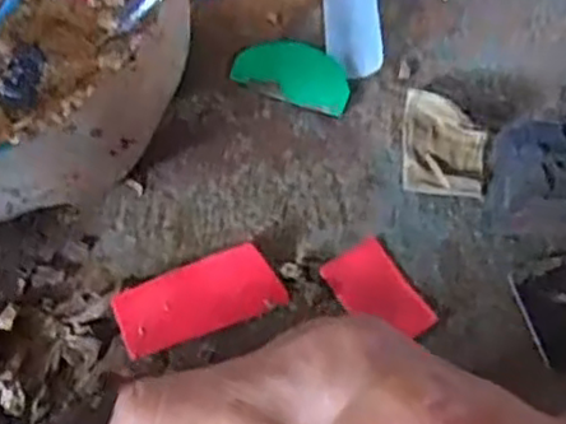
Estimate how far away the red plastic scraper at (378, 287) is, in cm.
54.9
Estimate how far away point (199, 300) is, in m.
0.547
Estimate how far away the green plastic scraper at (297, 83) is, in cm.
59.0
